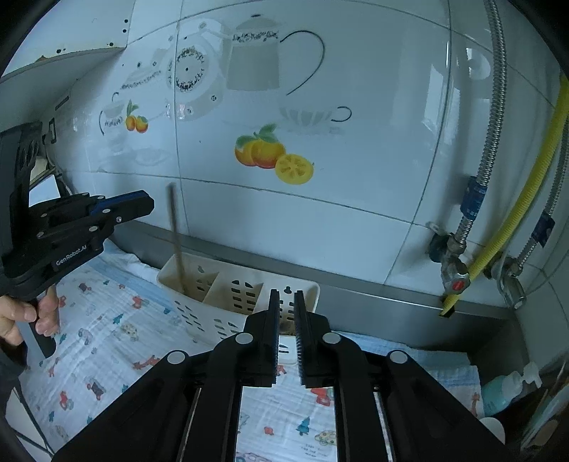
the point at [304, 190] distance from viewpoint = 25.7cm
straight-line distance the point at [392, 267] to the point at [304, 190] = 16.2cm
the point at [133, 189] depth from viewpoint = 34.2cm
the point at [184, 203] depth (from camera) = 32.3cm
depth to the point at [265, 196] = 27.6cm
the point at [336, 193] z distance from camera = 24.6cm
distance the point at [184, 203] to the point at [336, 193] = 23.5cm
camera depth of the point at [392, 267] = 27.9cm
